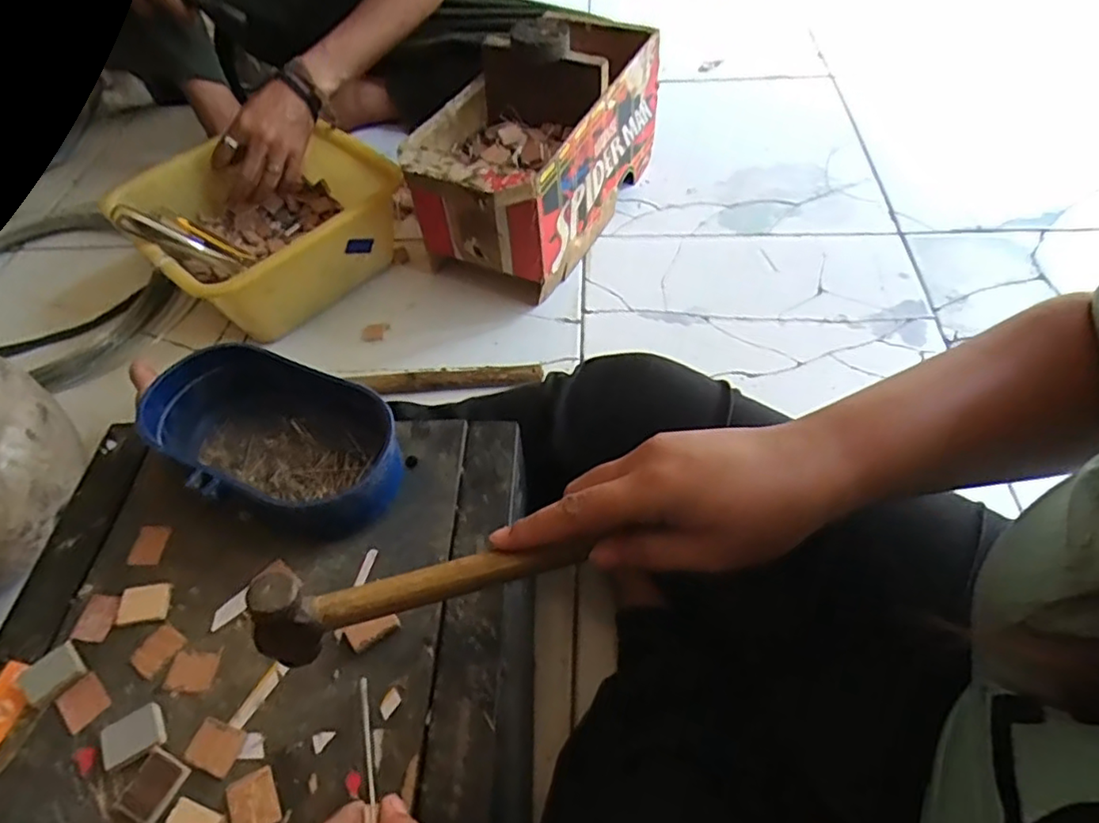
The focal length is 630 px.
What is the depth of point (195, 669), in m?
0.315
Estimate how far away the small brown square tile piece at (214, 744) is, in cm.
29.5
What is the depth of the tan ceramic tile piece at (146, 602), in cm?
33.7
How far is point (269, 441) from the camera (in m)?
0.349
